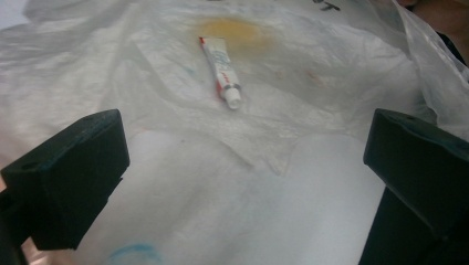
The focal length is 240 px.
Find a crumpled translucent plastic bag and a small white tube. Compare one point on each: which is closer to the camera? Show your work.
Crumpled translucent plastic bag: at (332, 71), depth: about 30.5 cm
Small white tube: at (221, 69), depth: about 25.8 cm
Comparison: 25.8 < 30.5
Closer to the camera: small white tube
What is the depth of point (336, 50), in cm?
33.6
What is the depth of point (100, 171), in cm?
6.9
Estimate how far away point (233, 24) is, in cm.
34.5
